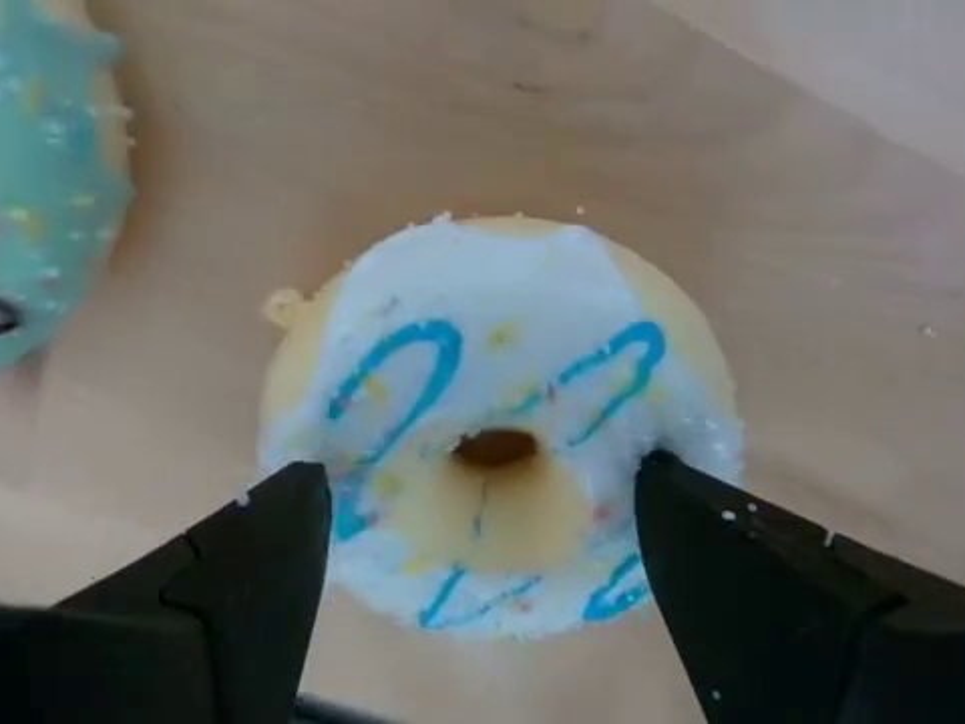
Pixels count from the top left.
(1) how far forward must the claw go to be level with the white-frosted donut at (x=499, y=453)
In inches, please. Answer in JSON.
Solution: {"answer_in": 0.5}
